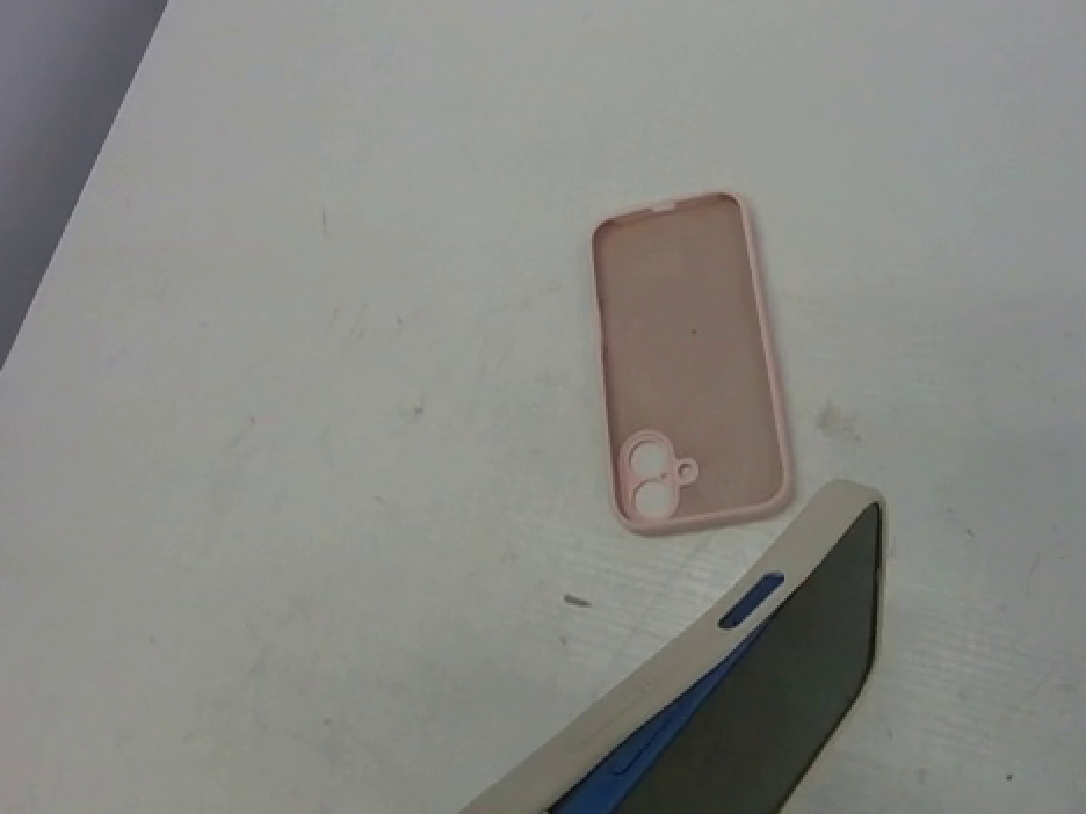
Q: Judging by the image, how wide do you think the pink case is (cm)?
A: Approx. 6.8 centimetres
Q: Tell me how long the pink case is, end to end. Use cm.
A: Approx. 12.9 centimetres
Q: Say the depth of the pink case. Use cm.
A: Approx. 35.7 centimetres
